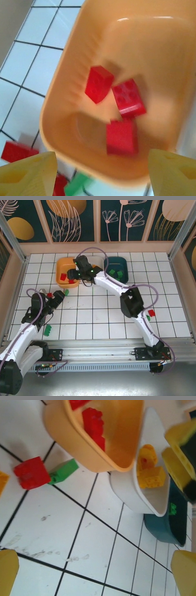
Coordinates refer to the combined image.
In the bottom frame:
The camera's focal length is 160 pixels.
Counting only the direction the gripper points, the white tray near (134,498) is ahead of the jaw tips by 214 millimetres.
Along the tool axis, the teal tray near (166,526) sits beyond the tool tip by 238 millimetres.
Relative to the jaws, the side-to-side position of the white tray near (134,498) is 79 millimetres to the right.
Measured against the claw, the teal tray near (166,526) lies right.
